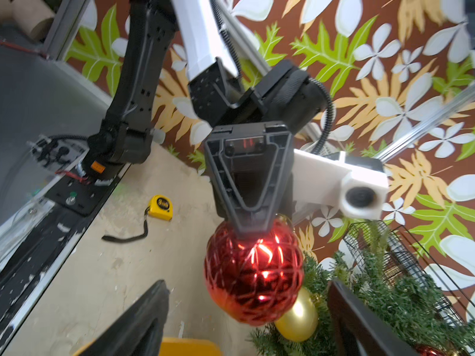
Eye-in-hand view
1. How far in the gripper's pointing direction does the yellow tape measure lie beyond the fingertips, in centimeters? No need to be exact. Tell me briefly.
35 centimeters more.
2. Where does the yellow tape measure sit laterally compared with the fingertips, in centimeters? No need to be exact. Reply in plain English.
Roughly 22 centimeters to the left for the yellow tape measure.
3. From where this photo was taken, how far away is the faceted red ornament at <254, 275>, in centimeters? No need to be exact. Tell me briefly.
9 centimeters or so.
